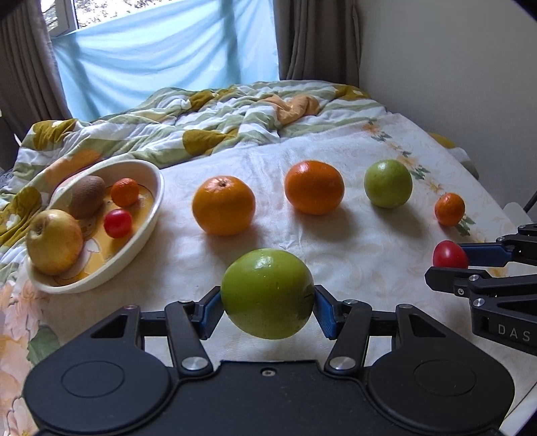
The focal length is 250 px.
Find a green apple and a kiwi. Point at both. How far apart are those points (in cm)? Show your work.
Green apple: at (267, 286), depth ≈ 11.8 cm
Kiwi: at (88, 191), depth ≈ 23.7 cm
Offset across the image ≈ 22.6 cm
Depth offset = 23.7 - 11.8 = 11.9 cm
Straight-line distance = √(offset across the image² + depth offset²) = √(22.6² + 11.9²) = 25.5 cm
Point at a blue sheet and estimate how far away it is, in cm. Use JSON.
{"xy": [187, 44], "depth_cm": 103.4}
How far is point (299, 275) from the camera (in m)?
0.124
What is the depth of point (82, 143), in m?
0.642
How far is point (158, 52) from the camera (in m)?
1.014
